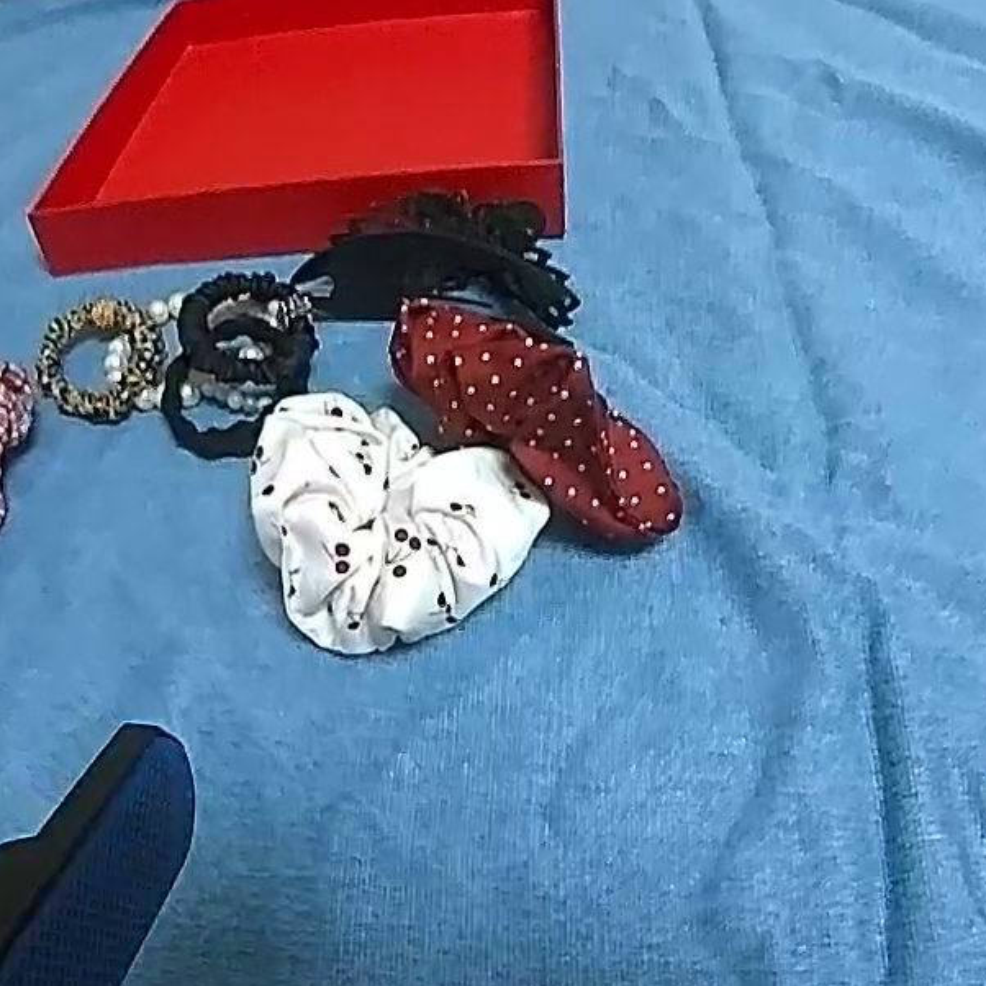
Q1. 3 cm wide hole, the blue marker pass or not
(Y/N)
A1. There isn't a blue marker in this view.

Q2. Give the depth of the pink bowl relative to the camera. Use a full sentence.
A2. I don't see a pink bowl.

Q3. Find the white scrunchie and give the pixel.
A3. column 388, row 539

